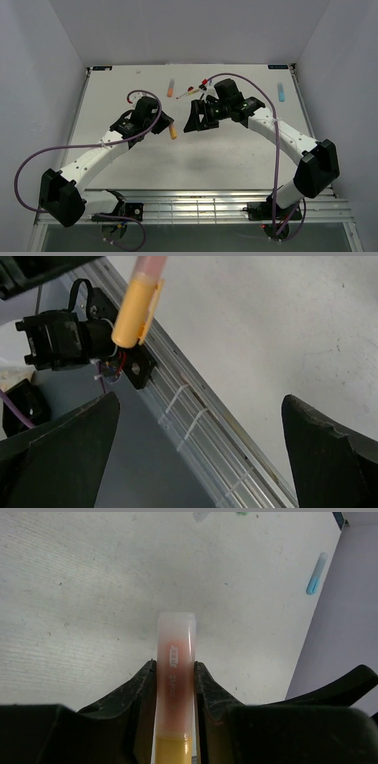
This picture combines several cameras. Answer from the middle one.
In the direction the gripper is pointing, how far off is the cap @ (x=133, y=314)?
5.1 cm
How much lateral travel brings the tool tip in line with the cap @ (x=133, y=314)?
left 3.8 cm
